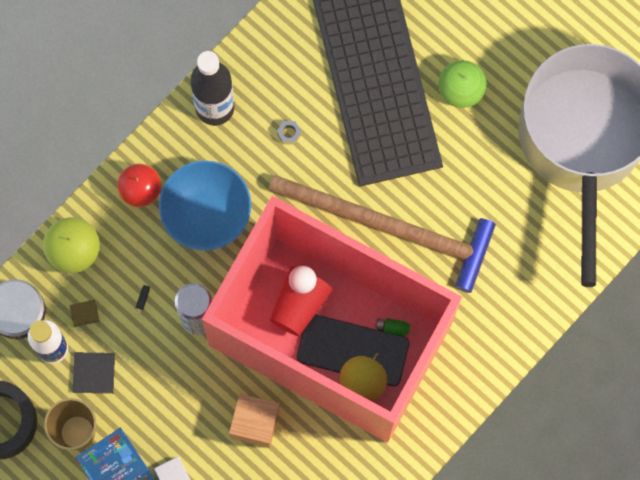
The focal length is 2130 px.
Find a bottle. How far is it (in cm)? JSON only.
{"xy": [47, 341], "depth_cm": 301.7}
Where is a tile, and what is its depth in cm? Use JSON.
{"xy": [93, 372], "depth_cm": 313.1}
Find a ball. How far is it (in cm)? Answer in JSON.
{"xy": [302, 279], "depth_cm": 305.5}
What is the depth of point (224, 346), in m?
3.066
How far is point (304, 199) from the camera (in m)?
3.174
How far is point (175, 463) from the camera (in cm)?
308.9
